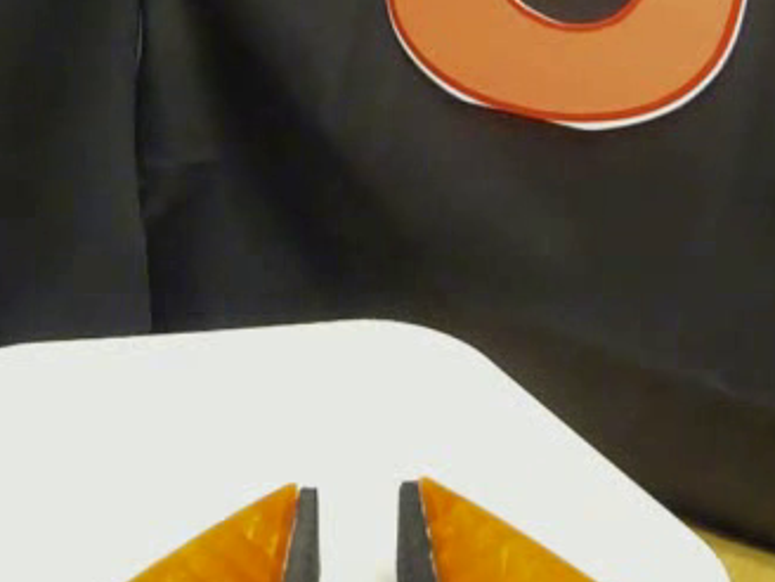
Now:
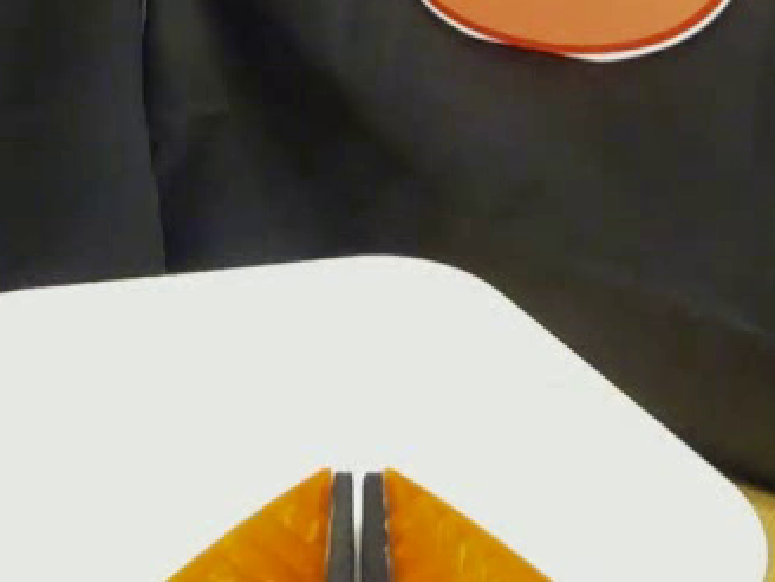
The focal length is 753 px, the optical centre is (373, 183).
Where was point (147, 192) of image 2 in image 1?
[135, 239]
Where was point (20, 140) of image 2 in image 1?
[10, 179]
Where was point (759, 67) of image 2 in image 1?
[741, 138]
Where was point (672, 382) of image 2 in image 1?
[646, 438]
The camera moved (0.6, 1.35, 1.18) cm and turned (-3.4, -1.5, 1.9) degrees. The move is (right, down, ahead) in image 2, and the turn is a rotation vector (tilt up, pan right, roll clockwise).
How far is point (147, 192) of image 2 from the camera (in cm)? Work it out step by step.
In image 1: (135, 239)
Lens distortion: too large to triangulate
Estimated depth ≈ 78.7 cm
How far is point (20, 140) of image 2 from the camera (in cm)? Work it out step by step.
In image 1: (10, 179)
Lens distortion: too large to triangulate
Estimated depth ≈ 69.9 cm
